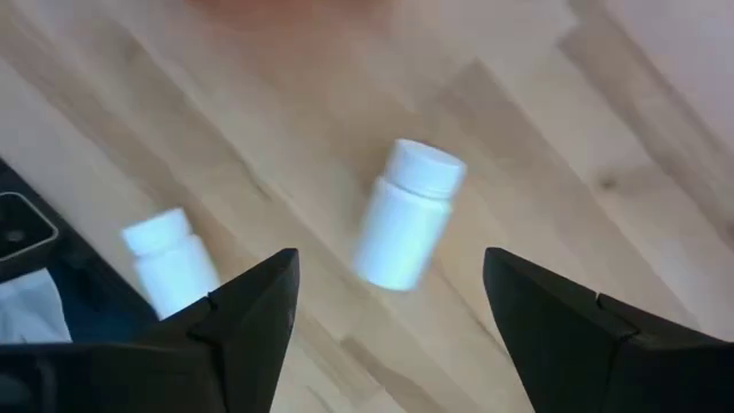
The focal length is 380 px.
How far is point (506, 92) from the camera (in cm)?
18.7
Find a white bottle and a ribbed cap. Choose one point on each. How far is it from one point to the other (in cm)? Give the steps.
White bottle: pixel (408, 210), depth ≈ 17.7 cm
Ribbed cap: pixel (427, 171), depth ≈ 17.2 cm
Offset across the image ≈ 2.0 cm
Depth offset = 17.7 - 17.2 = 0.5 cm
Total distance = √(offset across the image² + depth offset²) = √(2.0² + 0.5²) = 2.1 cm
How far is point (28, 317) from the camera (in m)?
0.260
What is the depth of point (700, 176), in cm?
18.0
